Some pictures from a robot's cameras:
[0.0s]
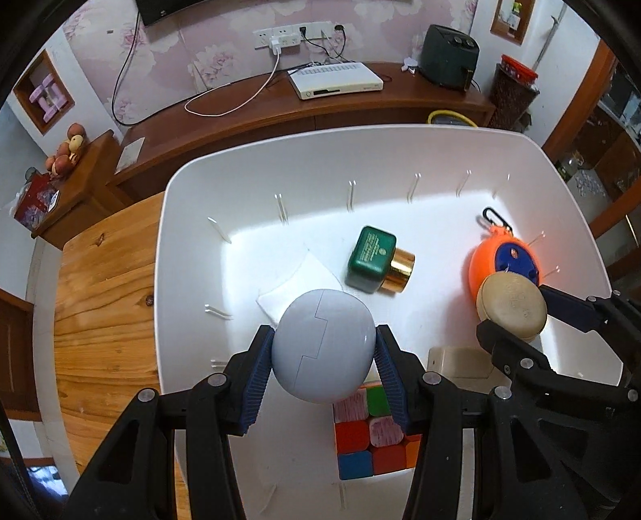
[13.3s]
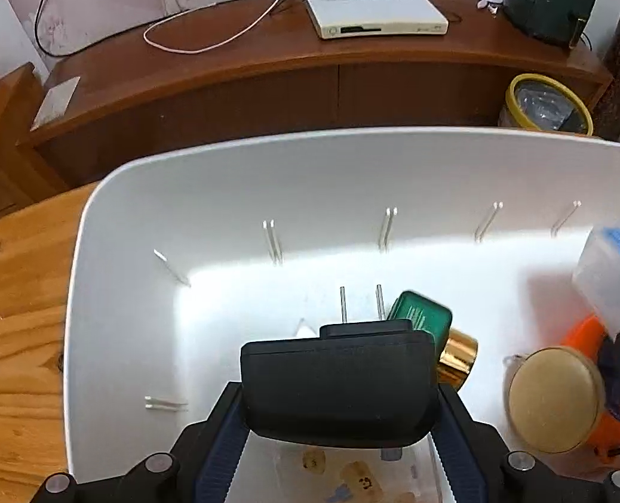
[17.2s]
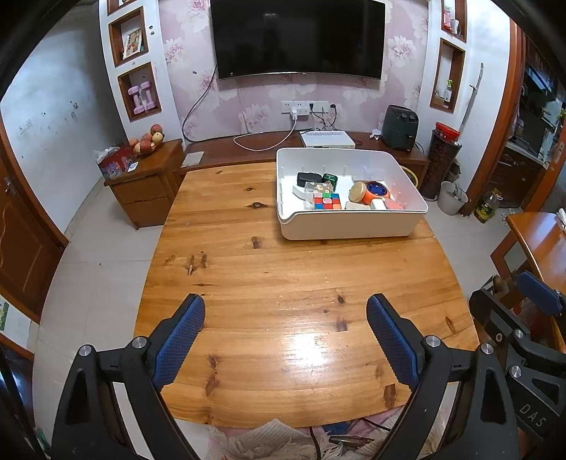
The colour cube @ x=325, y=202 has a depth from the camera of 0.423m.
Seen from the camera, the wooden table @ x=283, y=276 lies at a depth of 0.380m.
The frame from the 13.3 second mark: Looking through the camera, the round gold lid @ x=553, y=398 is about 0.128m away.
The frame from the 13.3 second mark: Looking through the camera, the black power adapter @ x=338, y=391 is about 0.092m away.
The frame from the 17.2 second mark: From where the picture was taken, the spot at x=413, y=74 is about 1.037m away.
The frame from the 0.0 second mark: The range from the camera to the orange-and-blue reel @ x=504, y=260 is 0.155m.
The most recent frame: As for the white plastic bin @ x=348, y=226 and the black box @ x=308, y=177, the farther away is the black box.
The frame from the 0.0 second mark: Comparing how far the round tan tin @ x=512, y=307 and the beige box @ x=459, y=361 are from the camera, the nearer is the round tan tin.
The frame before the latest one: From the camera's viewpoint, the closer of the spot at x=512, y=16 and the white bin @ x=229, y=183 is the white bin @ x=229, y=183.
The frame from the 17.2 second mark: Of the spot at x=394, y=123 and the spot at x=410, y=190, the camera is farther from the spot at x=394, y=123.
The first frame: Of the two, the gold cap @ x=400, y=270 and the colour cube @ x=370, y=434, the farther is the gold cap.
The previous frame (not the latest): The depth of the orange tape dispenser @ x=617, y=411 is 0.118m.
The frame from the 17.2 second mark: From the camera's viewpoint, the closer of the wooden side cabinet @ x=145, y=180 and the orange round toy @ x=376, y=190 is the orange round toy.
